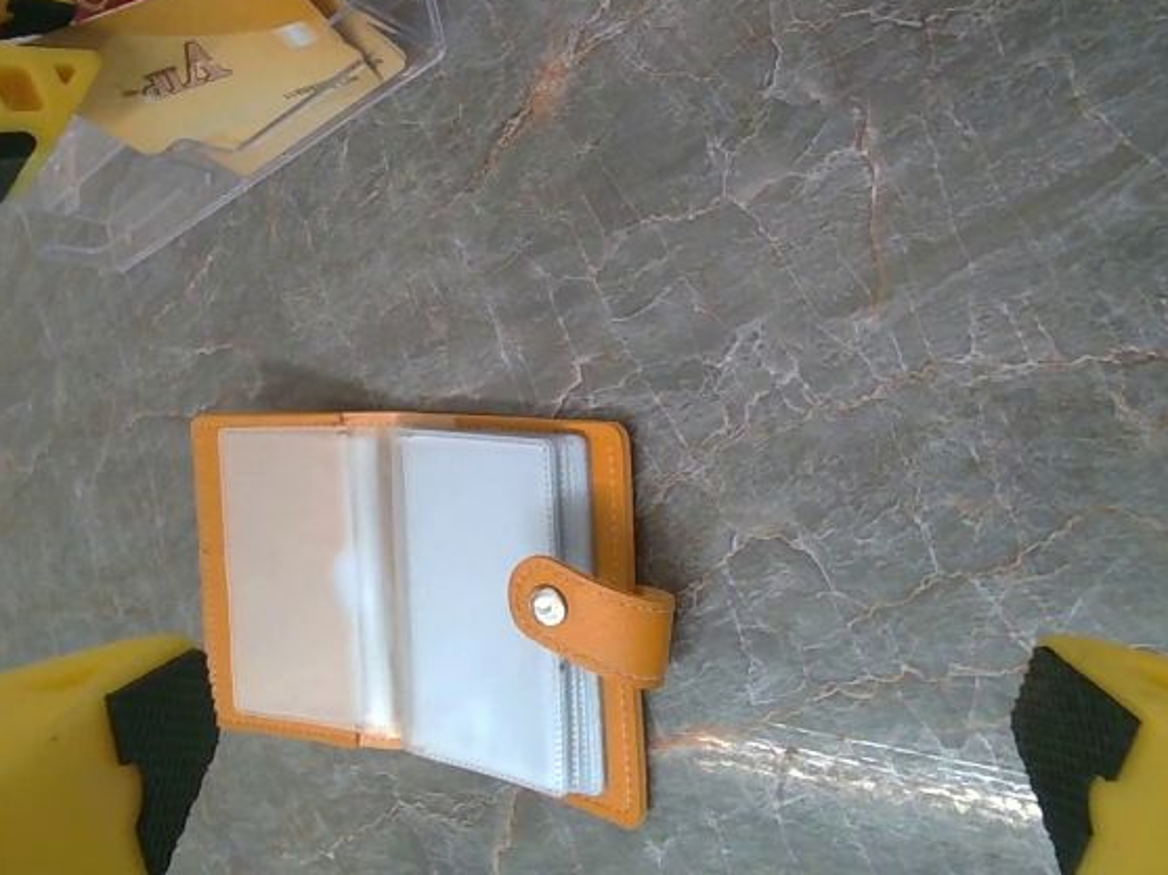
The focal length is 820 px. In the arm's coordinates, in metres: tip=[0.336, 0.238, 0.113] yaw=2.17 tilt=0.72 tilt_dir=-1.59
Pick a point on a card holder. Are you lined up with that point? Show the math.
Card holder: pixel (380, 548)
Spot straight below the gripper: (880, 509)
Offset right in the image ≈ -0.143 m
Offset up in the image ≈ -0.028 m
Image right, in the arm's axes = (cos(yaw), sin(yaw)) = (cos(2.17), sin(2.17)) = (-0.564, 0.826)
Image up, in the arm's axes = (-sin(yaw), cos(yaw)) = (-0.826, -0.564)
Move = offset right × image right + offset up × image up = -0.143 × (-0.564, 0.826) + (-0.028) × (-0.826, -0.564) = (0.104, -0.102) m
Goal = tip + move = (0.336, 0.238) + (0.104, -0.102) = (0.440, 0.136) m
Length of the move = √(0.104² + (-0.102)²) = 0.146 m
Lined up (within 0.02 m)? 0.146 ≥ 0.02, so no
